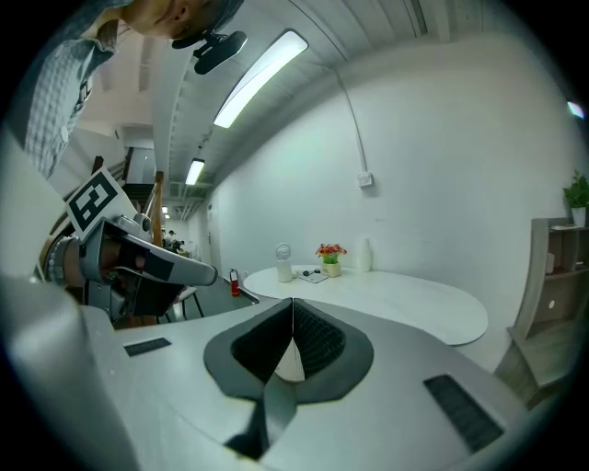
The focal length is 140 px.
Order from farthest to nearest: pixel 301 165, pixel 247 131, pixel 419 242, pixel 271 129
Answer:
pixel 247 131
pixel 271 129
pixel 301 165
pixel 419 242

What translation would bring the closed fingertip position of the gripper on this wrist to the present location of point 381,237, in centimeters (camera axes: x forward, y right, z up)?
(65.9, 53.2, 2.7)

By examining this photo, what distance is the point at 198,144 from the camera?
1869 millimetres

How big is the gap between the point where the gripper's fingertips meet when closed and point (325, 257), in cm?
71.7

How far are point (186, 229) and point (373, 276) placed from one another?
5.984 metres

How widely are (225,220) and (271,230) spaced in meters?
1.460

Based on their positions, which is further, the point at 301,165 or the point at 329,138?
the point at 301,165

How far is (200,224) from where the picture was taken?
4392mm

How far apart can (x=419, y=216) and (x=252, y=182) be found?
181.1 cm

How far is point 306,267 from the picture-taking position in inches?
40.25

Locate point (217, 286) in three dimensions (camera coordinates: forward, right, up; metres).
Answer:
(2.515, -1.561, -1.076)

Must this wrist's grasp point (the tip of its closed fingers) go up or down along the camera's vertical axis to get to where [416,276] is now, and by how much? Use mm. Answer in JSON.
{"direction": "down", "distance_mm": 188}

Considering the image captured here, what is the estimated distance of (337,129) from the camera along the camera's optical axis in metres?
0.913

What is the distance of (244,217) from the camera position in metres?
1.960

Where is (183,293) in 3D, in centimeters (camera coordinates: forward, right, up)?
(117.8, -117.8, -64.1)

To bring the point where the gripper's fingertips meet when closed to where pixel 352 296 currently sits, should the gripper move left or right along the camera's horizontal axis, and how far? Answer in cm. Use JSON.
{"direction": "right", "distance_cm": 24.0}

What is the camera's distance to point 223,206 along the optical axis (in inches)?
103.20

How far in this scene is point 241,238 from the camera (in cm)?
205.1

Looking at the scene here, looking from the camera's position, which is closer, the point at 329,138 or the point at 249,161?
the point at 329,138

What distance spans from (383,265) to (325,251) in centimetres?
37.7

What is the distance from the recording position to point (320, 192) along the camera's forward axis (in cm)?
105.9

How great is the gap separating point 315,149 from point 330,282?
104.3 cm

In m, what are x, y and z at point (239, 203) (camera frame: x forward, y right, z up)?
(2.056, -0.854, 0.463)

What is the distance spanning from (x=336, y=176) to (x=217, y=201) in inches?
111.82

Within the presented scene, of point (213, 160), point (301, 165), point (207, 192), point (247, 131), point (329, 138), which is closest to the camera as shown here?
point (329, 138)

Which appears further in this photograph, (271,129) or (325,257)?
(271,129)

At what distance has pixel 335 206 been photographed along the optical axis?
0.980 m
